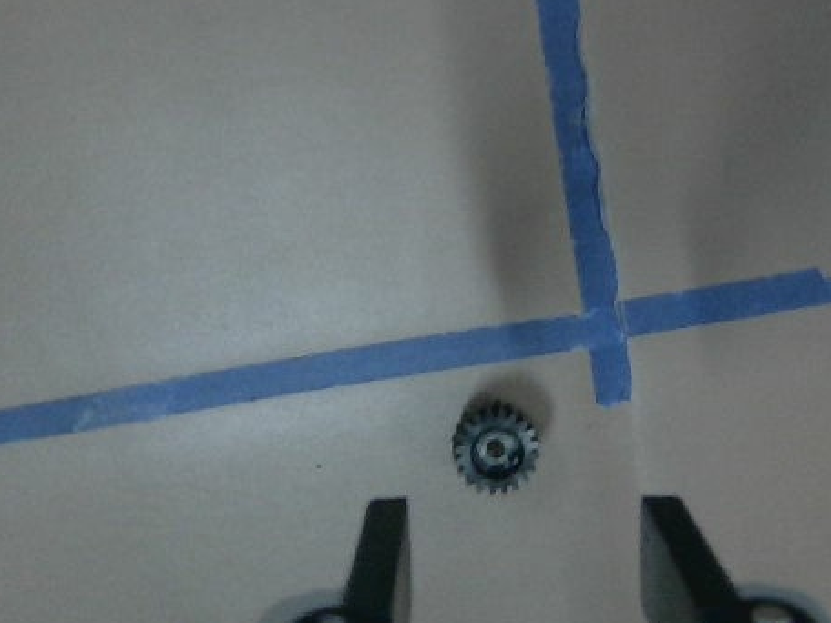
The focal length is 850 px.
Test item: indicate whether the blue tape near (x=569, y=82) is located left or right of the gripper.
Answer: Right
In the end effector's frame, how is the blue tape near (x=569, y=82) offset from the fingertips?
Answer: 1.4 centimetres to the right, 9.2 centimetres up and 5.3 centimetres forward
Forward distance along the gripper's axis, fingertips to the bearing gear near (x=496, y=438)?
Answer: 6.1 centimetres
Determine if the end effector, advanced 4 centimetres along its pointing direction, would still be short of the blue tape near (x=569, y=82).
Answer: Yes
